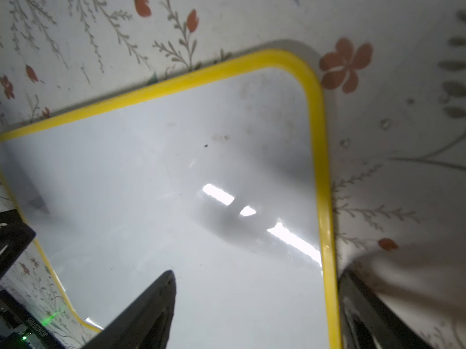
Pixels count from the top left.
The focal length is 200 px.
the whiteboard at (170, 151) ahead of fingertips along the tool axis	4 cm.
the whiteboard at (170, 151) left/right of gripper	Left.
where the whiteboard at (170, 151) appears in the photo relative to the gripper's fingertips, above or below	Above.
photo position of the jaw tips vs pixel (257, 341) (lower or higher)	Higher.
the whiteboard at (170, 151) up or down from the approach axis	Up.
